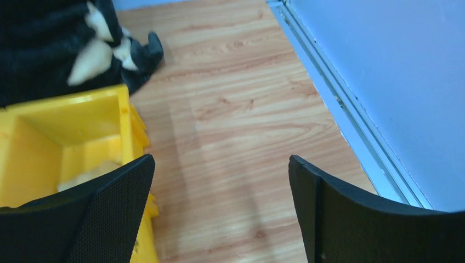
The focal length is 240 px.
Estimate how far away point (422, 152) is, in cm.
30.6
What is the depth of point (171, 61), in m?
0.381
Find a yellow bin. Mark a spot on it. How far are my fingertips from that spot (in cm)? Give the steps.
Where the fingertips would meet: at (220, 161), depth: about 14.9 cm
Yellow bin: at (65, 132), depth: about 27.6 cm
Ahead = object depth - fingertip depth = 27.6 - 14.9 = 12.7 cm
Right of the fingertips: about -18.8 cm
Down from the fingertips: about -1.6 cm
Straight-line distance = sqrt(ahead^2 + right^2 + down^2) = sqrt(12.7^2 + (-18.8)^2 + (-1.6)^2) = 22.7 cm
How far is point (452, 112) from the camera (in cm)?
26.0
